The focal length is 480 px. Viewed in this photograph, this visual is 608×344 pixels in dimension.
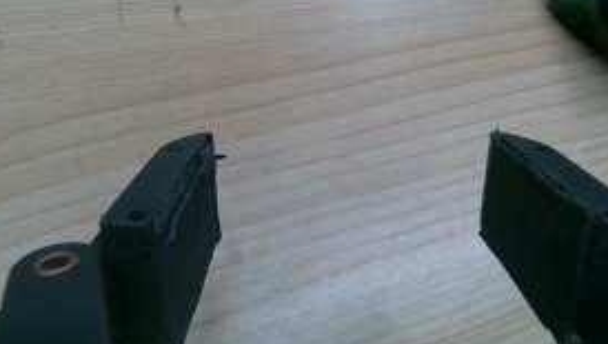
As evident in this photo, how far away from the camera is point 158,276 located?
0.235 ft

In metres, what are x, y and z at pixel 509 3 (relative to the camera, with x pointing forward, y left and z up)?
(0.213, -0.093, 0.076)

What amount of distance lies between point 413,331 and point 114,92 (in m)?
0.123

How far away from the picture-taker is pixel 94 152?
0.153m

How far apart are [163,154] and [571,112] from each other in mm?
163

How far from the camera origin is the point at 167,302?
7.4 centimetres

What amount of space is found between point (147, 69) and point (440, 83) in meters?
0.110

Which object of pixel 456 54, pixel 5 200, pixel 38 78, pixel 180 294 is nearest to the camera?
pixel 180 294

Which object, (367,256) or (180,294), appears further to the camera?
(367,256)

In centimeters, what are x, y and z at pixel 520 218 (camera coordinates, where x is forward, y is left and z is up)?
(8.8, -3.9, -0.8)

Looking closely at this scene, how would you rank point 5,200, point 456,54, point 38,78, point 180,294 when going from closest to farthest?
point 180,294, point 5,200, point 38,78, point 456,54

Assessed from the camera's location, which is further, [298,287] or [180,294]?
[298,287]

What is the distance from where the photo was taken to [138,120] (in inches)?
6.30

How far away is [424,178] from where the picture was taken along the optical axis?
0.164 metres

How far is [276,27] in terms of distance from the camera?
18.8cm

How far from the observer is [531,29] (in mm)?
206

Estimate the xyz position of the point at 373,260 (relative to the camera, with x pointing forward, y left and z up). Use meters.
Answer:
(0.148, -0.021, -0.027)

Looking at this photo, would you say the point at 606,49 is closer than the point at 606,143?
No

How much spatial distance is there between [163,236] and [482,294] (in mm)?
109

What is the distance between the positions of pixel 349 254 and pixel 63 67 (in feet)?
0.385

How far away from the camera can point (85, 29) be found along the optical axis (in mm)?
175

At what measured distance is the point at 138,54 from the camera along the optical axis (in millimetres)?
173
